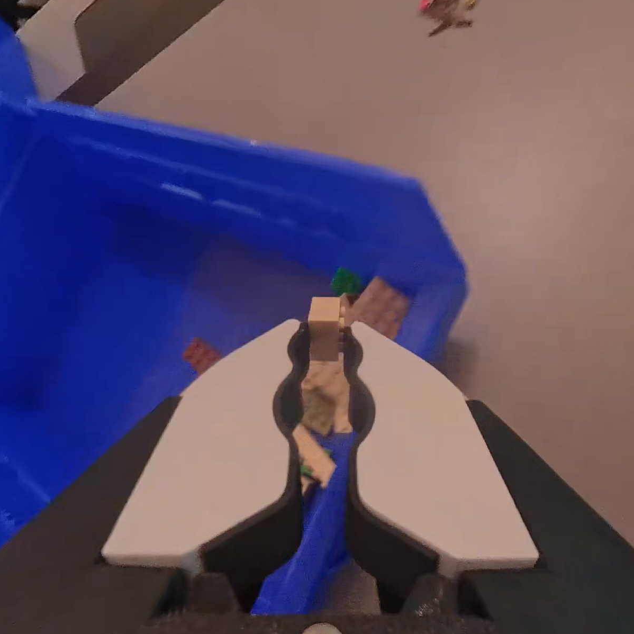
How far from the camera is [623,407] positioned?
18.2 cm

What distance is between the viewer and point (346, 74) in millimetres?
310

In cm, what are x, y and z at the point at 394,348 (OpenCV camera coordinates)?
(2.1, 0.9, 11.2)

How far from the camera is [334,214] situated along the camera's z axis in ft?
0.623

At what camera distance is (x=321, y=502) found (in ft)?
0.562

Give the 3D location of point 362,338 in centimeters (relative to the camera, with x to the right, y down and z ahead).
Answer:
(1.3, 0.7, 11.5)

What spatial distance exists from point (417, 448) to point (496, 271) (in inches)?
6.75

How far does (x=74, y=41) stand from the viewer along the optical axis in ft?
1.558

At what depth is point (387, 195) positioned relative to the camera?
0.513ft

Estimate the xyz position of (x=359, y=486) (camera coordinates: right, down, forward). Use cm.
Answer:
(0.8, 3.0, 7.1)

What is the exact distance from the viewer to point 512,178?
23.8 centimetres

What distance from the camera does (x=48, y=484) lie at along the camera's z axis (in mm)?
251

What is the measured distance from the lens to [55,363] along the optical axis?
0.342 m

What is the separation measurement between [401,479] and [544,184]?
0.698ft

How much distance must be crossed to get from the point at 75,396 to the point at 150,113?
24.4cm
